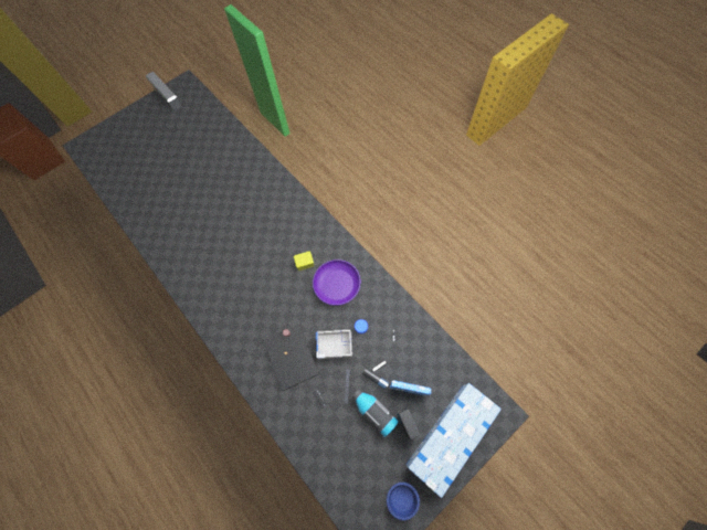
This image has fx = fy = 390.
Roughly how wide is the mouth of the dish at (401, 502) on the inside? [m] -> 0.066 m
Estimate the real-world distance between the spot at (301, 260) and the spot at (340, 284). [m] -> 0.135 m
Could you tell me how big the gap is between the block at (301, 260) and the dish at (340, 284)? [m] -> 0.023 m
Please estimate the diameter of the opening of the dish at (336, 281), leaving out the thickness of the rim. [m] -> 0.132 m
